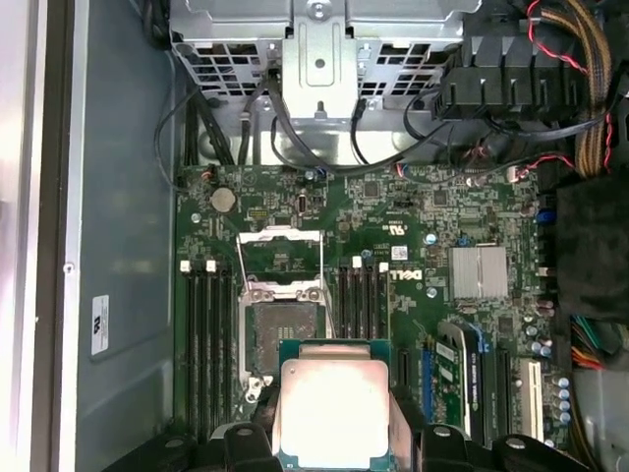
is the camera less than 0.2 m away from the green motherboard at pixel (393,197)
Reply YES or NO.

NO

is the camera less than 0.1 m away from the grey case wall at pixel (129,197)
Reply YES or NO.

NO

is the camera less than 0.096 m away from the white sticker at pixel (101,325)
Reply YES or NO.

NO

is the camera less than 0.2 m away from the spot at pixel (197,250)
Reply YES or NO.

NO

